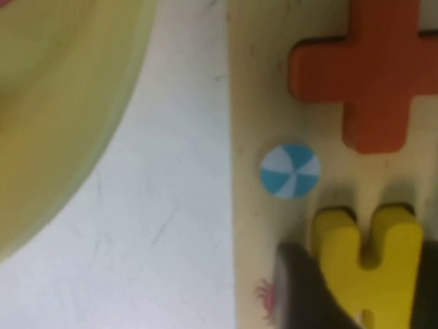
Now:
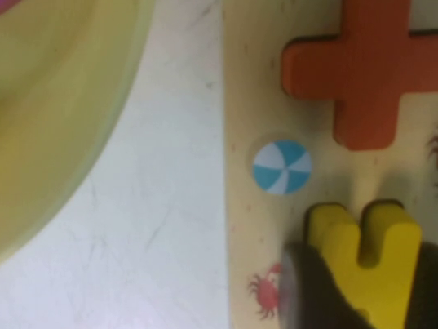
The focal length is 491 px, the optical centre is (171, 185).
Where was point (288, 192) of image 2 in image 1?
[296, 195]
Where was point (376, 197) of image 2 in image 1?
[386, 201]
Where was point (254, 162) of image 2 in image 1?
[262, 165]
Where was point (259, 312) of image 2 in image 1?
[266, 317]
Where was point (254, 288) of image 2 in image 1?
[260, 293]
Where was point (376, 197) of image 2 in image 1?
[386, 200]
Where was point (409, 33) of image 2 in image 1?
[420, 33]
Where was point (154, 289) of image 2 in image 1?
[161, 292]
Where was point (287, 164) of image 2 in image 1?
[295, 168]
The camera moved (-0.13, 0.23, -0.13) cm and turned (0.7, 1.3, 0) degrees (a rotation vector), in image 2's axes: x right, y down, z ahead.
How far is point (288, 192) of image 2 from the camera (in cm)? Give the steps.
In image 1: (296, 195)
Lens distortion: small
Without the rotation = (296, 195) rotated by (-0.7, -1.3, 0) degrees = (284, 201)
Shift in y = 201 − 192 = 9 px, too small to triangulate
Depth by eye ≈ 12.1 cm
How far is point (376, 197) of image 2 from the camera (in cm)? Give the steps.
In image 1: (386, 201)
Lens distortion: small
Without the rotation = (386, 201) rotated by (-0.7, -1.3, 0) degrees = (373, 207)
Shift in y = 207 − 197 = 10 px
Pixels from centre = 207 − 185 = 22 px
Depth = (focal length × move down − pixels from centre × move ahead) ÷ shift = (491 × 0.23 − 22 × (-0.13)) ÷ 10 = (112.93 − (-2.86)) ÷ 10 = 115.79 ÷ 10 = 11.6 cm
